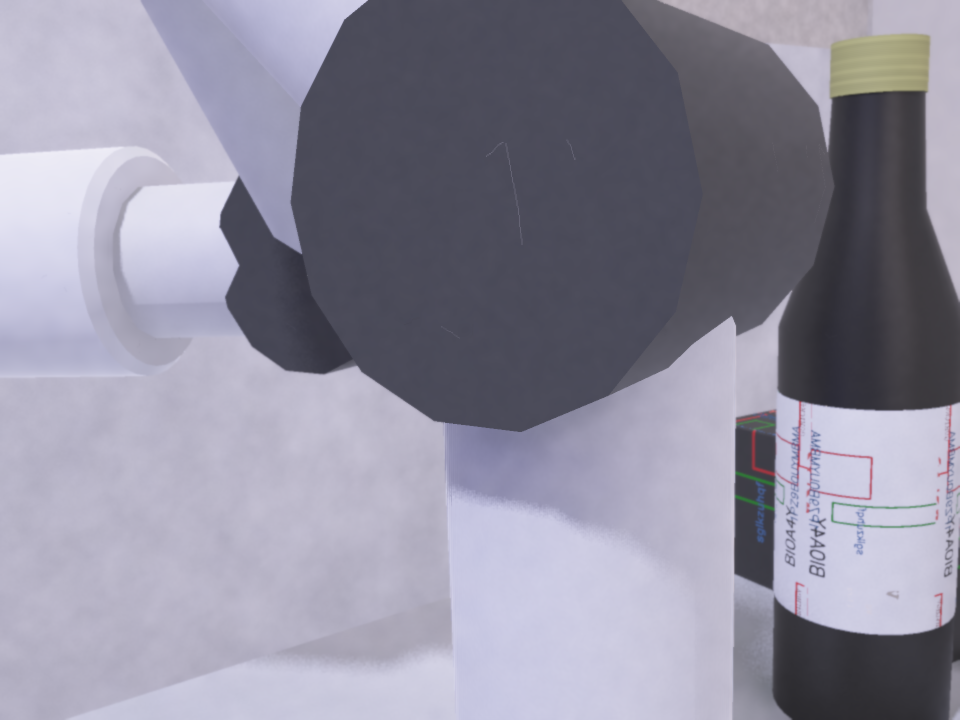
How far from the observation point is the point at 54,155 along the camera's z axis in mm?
285

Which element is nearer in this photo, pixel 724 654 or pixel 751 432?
pixel 724 654

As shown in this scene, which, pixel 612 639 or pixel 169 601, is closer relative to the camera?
pixel 612 639

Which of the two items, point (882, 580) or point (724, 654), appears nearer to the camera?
point (724, 654)

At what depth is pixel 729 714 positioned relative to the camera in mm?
154

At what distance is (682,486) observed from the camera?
0.449 ft

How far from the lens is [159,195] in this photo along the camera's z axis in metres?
0.280

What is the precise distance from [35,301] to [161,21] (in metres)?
0.101

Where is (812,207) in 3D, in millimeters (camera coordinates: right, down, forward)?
(52, -24, 152)

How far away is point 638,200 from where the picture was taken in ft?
0.363

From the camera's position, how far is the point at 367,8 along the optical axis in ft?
0.413

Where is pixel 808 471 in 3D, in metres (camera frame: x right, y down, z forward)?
(0.109, 0.037, 0.323)

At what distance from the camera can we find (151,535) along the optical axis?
672mm

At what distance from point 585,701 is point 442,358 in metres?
0.054

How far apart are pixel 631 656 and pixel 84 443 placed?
0.575m

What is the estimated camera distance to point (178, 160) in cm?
65.2

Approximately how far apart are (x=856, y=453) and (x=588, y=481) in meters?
0.206

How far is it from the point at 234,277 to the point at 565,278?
0.170 metres

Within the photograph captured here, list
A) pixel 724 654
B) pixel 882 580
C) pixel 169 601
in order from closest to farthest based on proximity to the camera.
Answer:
pixel 724 654, pixel 882 580, pixel 169 601

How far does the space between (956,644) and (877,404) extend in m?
0.134

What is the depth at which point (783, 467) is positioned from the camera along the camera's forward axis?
33.5 centimetres

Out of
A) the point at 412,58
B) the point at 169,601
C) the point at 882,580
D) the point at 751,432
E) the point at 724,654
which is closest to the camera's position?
the point at 412,58

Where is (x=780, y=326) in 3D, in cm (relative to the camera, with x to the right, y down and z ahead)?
(10.3, -1.2, 33.3)
